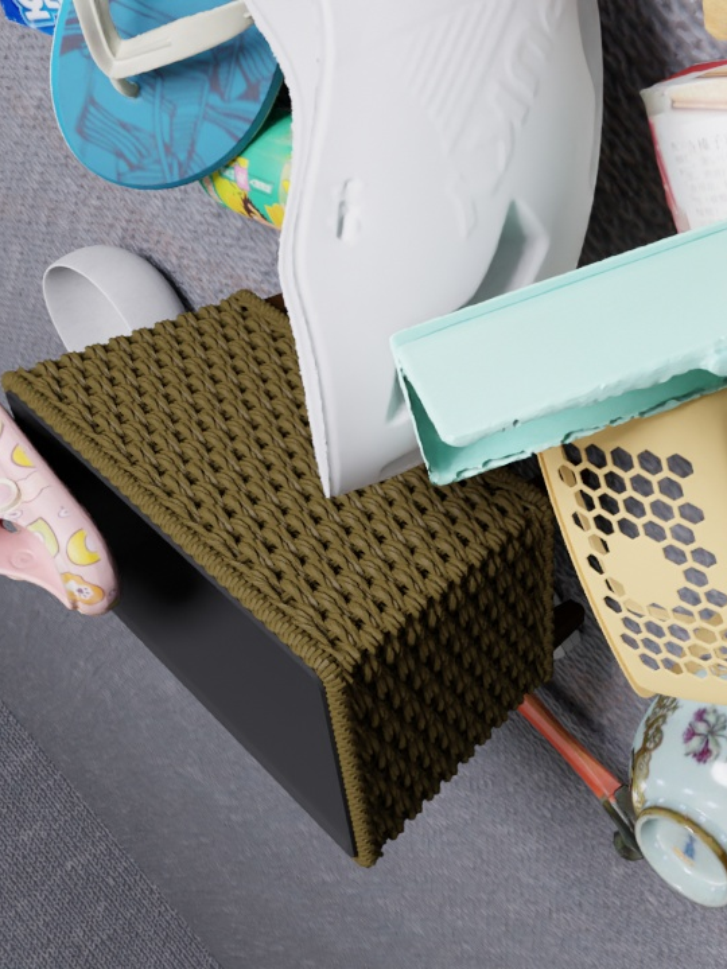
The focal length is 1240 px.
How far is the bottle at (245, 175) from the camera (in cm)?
72.4
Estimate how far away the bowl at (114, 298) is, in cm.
96.2
